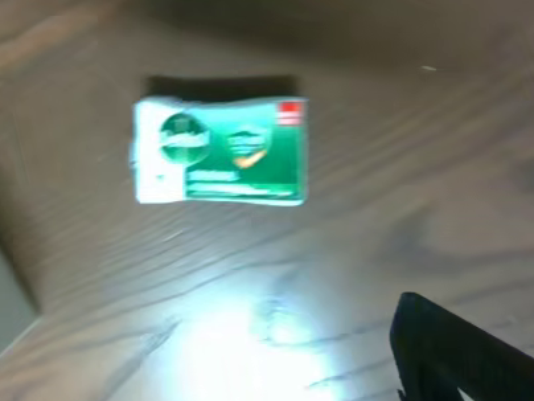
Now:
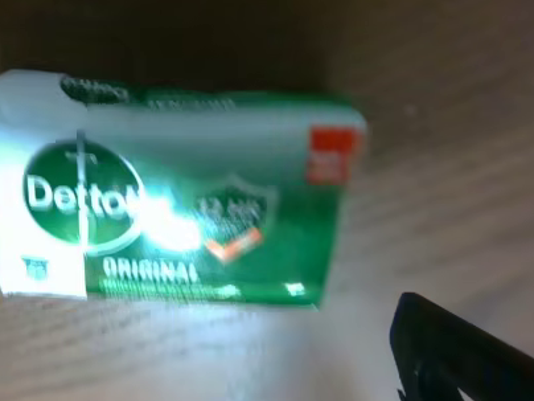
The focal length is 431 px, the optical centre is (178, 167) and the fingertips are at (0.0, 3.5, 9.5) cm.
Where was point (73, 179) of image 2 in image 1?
[179, 130]
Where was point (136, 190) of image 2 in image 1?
[206, 133]
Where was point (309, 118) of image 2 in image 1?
[279, 99]
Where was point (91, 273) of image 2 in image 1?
[186, 178]
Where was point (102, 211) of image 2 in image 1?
[192, 144]
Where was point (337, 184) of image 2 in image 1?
[294, 125]
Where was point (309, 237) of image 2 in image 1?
[285, 152]
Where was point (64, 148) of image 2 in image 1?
[175, 117]
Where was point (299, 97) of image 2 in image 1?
[277, 94]
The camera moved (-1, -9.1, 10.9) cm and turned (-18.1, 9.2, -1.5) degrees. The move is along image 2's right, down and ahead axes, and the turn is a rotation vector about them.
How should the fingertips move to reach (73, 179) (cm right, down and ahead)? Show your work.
In image 1: (179, 130)
Lens distortion: small
With the camera's turn undone = (179, 130) rotated by (18.1, -9.2, 1.5) degrees = (109, -19)
Shift in y = -19 − 179 = -198 px
Pixels from centre = -19 − 167 = -186 px
Depth = (focal length × move down − pixels from centre × move ahead) / shift = (431 × (-9.1) − (-186) × 10.9) / (-198) = (-3922.1 − (-2027.4)) / (-198) = -1894.7 / (-198) = 9.6 cm
Right of the camera = (x − centre x) × depth / focal length = (73 − 178) × 9.6 / 431 = -2.3 cm
Down from the camera = (y − centre y) × depth / focal length = (179 − 167) × 9.6 / 431 = 0.3 cm
From the fingertips = (right, down, depth) − fingertips = (-2.3, 0.3, 9.6) − (0.0, 3.5, 9.5) = (-2.3, -3.2, 0.1) cm
Would closing now pinch that exact spot? no
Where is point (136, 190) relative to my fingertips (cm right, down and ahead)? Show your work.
In image 1: (206, 133)
Lens distortion: small
With the camera's turn undone = (206, 133) rotated by (18.1, -9.2, 1.5) degrees = (138, -13)
Shift in y = -13 − 190 = -203 px
Pixels from centre = -13 − 167 = -180 px
Depth = (focal length × move down − pixels from centre × move ahead) / shift = (431 × (-9.1) − (-180) × 10.9) / (-203) = (-3922.1 − (-1962)) / (-203) = -1960.1 / (-203) = 9.7 cm
Right of the camera = (x − centre x) × depth / focal length = (136 − 178) × 9.7 / 431 = -0.9 cm
Down from the camera = (y − centre y) × depth / focal length = (190 − 167) × 9.7 / 431 = 0.5 cm
From the fingertips = (right, down, depth) − fingertips = (-0.9, 0.5, 9.7) − (0.0, 3.5, 9.5) = (-0.9, -3.0, 0.2) cm
Would closing now pinch that exact spot? no
